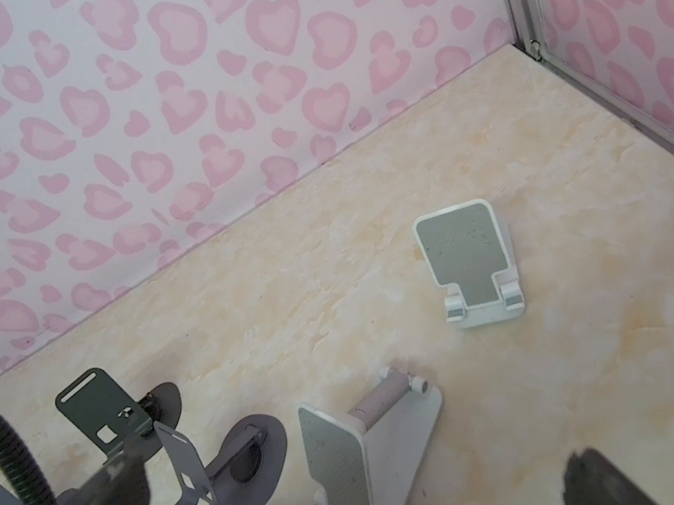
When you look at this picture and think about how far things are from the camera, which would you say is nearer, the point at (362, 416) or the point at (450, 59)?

The point at (362, 416) and the point at (450, 59) differ in depth, and the closer of them is the point at (362, 416).

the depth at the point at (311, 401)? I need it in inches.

Looking through the camera, the point at (311, 401) is about 17.6 inches away.

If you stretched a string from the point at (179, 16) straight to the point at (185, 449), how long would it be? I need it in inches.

Taking depth into account, the point at (179, 16) and the point at (185, 449) are 18.1 inches apart.

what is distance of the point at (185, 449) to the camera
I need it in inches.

From the viewpoint of this photo, the point at (185, 449) is 14.8 inches away.

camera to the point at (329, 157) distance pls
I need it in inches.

Seen from the camera, the point at (329, 157) lies at a depth of 27.9 inches.

